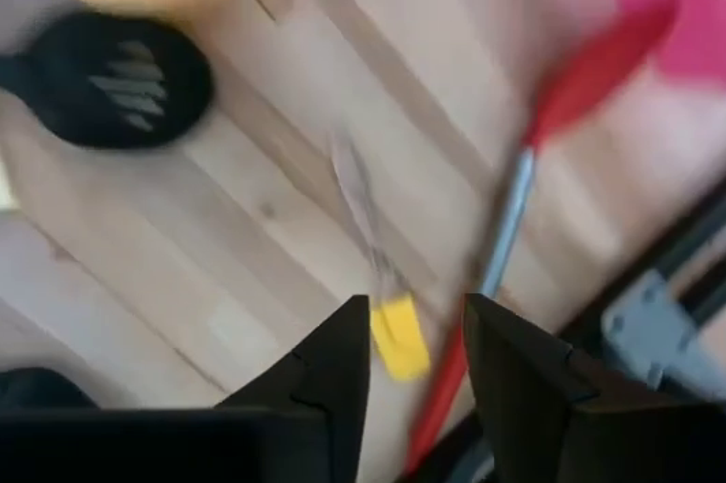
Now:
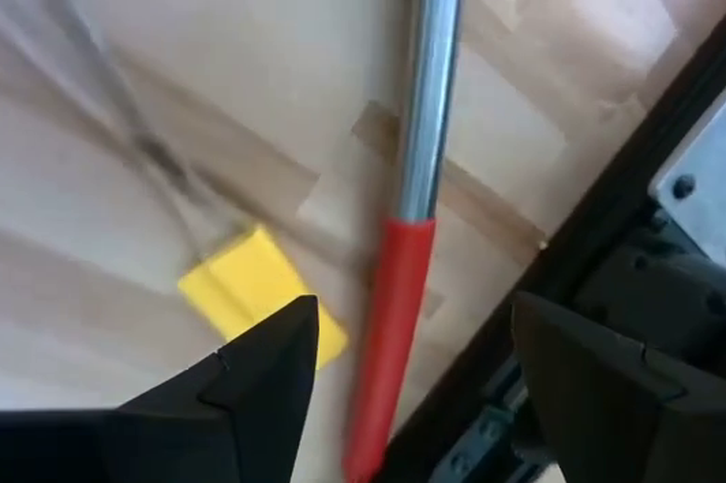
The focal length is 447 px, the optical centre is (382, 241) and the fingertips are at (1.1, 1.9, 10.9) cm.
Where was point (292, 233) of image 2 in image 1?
[420, 302]
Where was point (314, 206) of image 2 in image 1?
[431, 292]
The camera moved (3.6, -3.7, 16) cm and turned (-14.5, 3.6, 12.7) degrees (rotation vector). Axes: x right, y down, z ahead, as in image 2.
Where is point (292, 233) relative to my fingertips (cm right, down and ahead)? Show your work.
In image 1: (420, 302)
Lens distortion: small
Without the rotation = (420, 302) rotated by (14.5, -3.6, -12.7) degrees = (392, 182)
Shift in x = 392 - 292 = 100 px
Pixels from centre = 392 - 382 = 10 px
Depth = (focal length * move right - pixels from centre * move ahead) / shift = (447 * 3.6 - 10 * 16) / 100 = (1609.2 - 160) / 100 = 1449.2 / 100 = 14.5 cm
Right of the camera = (x - centre x) * depth / focal length = (292 - 382) * 14.5 / 447 = -2.9 cm
Down from the camera = (y - centre y) * depth / focal length = (233 - 241) * 14.5 / 447 = -0.3 cm
From the fingertips = (right, down, depth) - fingertips = (-2.9, -0.3, 14.5) - (1.1, 1.9, 10.9) = (-4.0, -2.2, 3.6) cm
If I closed now, would that point be between the fingertips? no
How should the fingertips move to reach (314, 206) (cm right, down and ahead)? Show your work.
In image 1: (431, 292)
Lens distortion: small
Without the rotation = (431, 292) rotated by (14.5, -3.6, -12.7) degrees = (400, 170)
Shift in x = 400 - 314 = 86 px
Pixels from centre = 400 - 382 = 18 px
Depth = (focal length * move right - pixels from centre * move ahead) / shift = (447 * 3.6 - 18 * 16) / 86 = (1609.2 - 288) / 86 = 1321.2 / 86 = 15.4 cm
Right of the camera = (x - centre x) * depth / focal length = (314 - 382) * 15.4 / 447 = -2.3 cm
Down from the camera = (y - centre y) * depth / focal length = (206 - 241) * 15.4 / 447 = -1.2 cm
From the fingertips = (right, down, depth) - fingertips = (-2.3, -1.2, 15.4) - (1.1, 1.9, 10.9) = (-3.4, -3.1, 4.5) cm
If I closed now, would that point be between the fingertips? no
